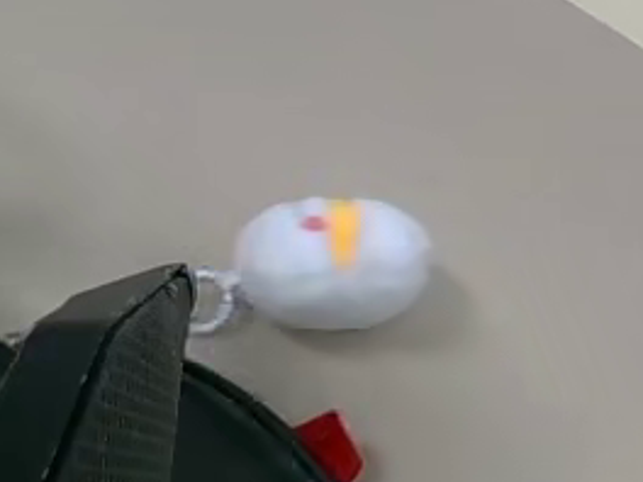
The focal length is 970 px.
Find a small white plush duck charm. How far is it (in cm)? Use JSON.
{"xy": [317, 261], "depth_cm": 28.5}
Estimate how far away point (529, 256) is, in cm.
35.6
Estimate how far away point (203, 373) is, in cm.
27.2
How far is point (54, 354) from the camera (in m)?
0.075
